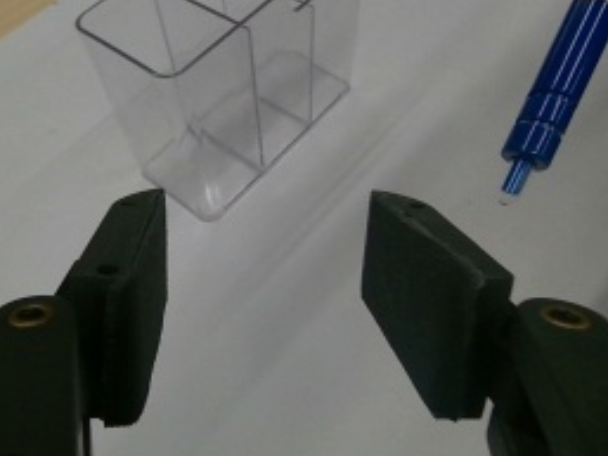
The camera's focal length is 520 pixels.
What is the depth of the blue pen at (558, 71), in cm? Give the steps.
Actual span: about 1.1 cm
Edge pixels: (542, 64), (585, 84)
Span in pixels = sqrt((585 - 542)^2 + (84 - 64)^2) = 47 px
Distance from the camera = focal length * actual span / span in pixels = 520 * 1.1 / 47 = 12.2 cm
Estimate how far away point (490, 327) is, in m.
0.077
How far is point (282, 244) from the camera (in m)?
0.263
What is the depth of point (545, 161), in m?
0.126
